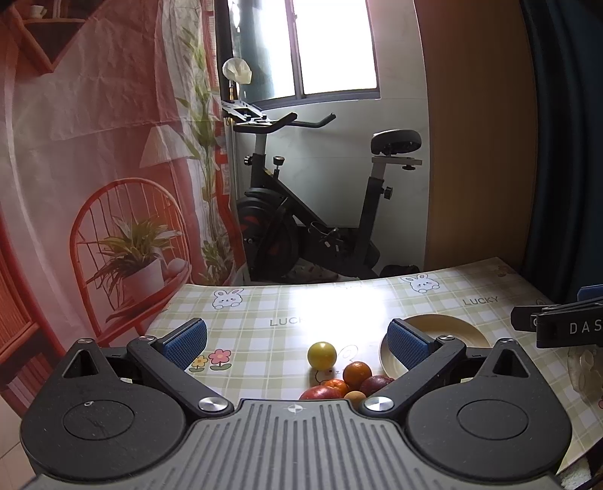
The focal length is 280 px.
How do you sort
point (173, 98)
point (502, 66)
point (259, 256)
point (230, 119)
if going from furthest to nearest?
point (259, 256)
point (230, 119)
point (173, 98)
point (502, 66)

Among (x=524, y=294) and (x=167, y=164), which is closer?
(x=524, y=294)

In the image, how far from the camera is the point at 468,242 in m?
0.692

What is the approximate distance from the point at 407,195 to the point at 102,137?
1346 millimetres

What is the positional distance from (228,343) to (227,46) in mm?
1895

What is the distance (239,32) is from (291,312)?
1879 millimetres

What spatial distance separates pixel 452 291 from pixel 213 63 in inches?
48.58

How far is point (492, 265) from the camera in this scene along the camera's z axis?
0.622 metres

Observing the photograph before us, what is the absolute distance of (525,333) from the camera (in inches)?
15.13

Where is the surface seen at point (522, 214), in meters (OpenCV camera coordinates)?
(0.615, -0.108, 0.574)

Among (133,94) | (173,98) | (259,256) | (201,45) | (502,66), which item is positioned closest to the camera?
(502,66)

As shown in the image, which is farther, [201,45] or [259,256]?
[259,256]

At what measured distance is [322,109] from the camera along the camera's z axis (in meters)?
1.305

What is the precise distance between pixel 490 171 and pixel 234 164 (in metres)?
1.411

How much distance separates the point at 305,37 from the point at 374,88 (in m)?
0.532

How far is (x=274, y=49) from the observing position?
1.408m

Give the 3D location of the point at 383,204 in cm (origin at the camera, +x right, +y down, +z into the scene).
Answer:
(46.6, -26.4, 143.3)

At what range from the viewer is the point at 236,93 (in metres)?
1.560

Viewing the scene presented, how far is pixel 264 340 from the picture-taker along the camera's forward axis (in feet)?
1.635

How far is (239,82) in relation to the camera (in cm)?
147.6

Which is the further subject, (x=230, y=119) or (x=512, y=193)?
(x=230, y=119)

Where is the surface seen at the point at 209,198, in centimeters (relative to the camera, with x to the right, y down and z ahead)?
(-34.9, -22.5, 109.8)

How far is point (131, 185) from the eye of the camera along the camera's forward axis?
648 mm
